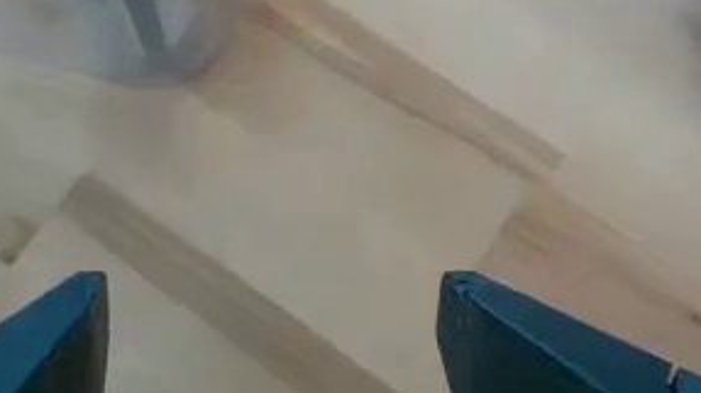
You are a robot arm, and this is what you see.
Input: Can you see whether point column 69, row 296 or point column 181, row 362 is farther from the camera?
Output: Point column 181, row 362 is further away.
Input: More than 60 centimetres between the camera and point column 62, row 32? Return a boolean.
Output: False
Input: Estimate the camera's range to point column 282, row 42.
Output: It's roughly 29.1 centimetres from the lens.
Input: I need the actual distance from point column 282, row 42 to point column 475, row 32, not the on-screen one.
Output: It comes to 7.0 centimetres.
Input: How far is point column 62, row 32 from point column 125, row 259?
Output: I get 8.9 centimetres.
Input: What's the z-distance of point column 475, row 32 from the camera?
Output: I'd say 30.0 centimetres.
